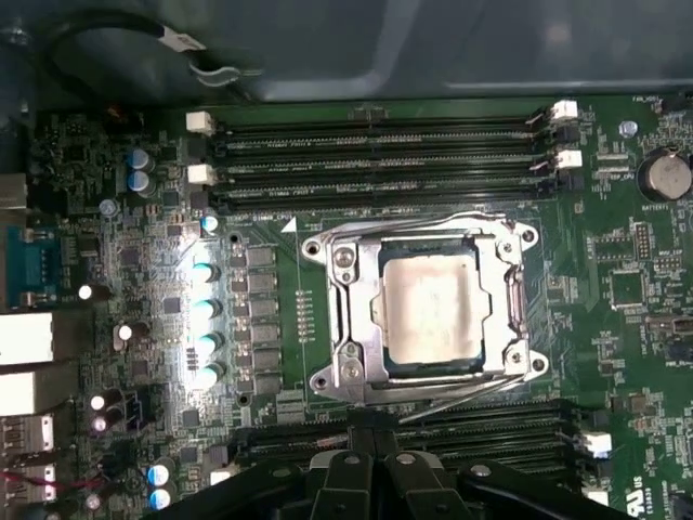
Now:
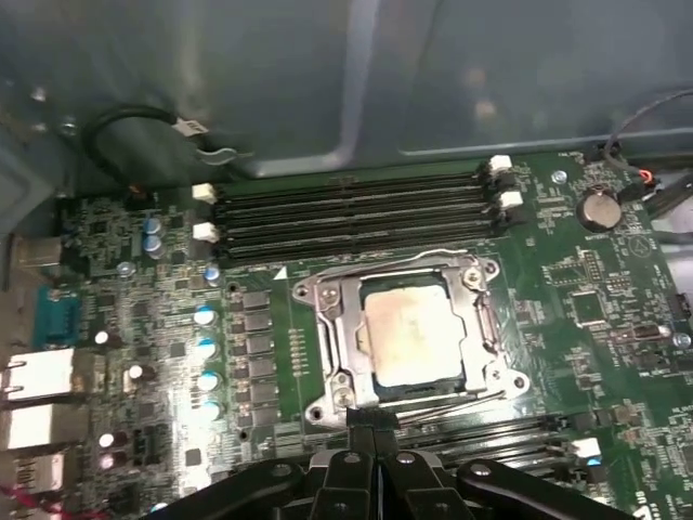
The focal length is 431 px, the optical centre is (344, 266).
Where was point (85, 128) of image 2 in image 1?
[39, 38]
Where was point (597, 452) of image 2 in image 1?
[608, 448]
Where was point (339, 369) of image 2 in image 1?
[349, 340]
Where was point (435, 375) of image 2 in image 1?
[452, 354]
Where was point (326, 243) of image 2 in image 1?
[344, 193]
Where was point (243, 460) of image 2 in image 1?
[242, 425]
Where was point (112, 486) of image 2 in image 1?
[107, 442]
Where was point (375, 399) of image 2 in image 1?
[385, 374]
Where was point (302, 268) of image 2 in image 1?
[315, 220]
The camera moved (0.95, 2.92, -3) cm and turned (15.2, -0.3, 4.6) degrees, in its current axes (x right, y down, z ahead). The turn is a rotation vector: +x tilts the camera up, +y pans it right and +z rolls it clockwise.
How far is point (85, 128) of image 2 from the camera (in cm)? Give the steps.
Same point in image 1: (39, 38)
Lens distortion: small
With the camera's turn undone = (39, 38) rotated by (-15.2, 0.3, -4.6) degrees = (57, 191)
Shift in y = 191 − 128 = 63 px
Pixels from centre = 191 − 266 = -75 px
Depth = (focal length × move down − pixels from centre × move ahead) ÷ shift = (431 × 2.92 − (-75) × (-3)) ÷ 63 = (1258.52 − 225) ÷ 63 = 1033.52 ÷ 63 = 16.4 cm
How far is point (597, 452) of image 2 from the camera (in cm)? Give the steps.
Same point in image 1: (608, 448)
Lens distortion: small
With the camera's turn undone = (608, 448) rotated by (-15.2, 0.3, -4.6) degrees = (675, 577)
Shift in y = 577 − 452 = 125 px
Pixels from centre = 577 − 266 = 311 px
Depth = (focal length × move down − pixels from centre × move ahead) ÷ shift = (431 × 2.92 − 311 × (-3)) ÷ 125 = (1258.52 − (-933)) ÷ 125 = 2191.52 ÷ 125 = 17.5 cm
